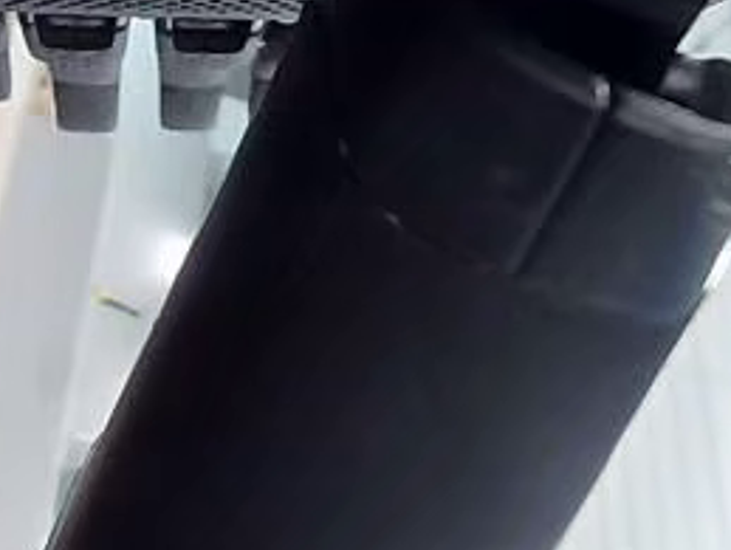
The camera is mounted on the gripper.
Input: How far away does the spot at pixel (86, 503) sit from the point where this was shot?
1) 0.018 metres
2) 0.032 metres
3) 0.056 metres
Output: 3
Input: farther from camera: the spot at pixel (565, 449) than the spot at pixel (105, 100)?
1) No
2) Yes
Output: 1
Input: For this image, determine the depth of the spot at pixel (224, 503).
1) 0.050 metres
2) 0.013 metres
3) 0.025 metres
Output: 1
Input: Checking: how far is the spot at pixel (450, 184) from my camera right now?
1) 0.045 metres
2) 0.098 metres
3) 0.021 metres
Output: 1
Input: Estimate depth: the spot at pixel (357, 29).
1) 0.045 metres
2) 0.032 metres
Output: 1
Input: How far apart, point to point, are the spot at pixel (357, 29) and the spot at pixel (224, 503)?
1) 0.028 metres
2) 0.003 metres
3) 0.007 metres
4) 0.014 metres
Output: 1
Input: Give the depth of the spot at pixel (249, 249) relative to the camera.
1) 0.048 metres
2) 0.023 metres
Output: 1
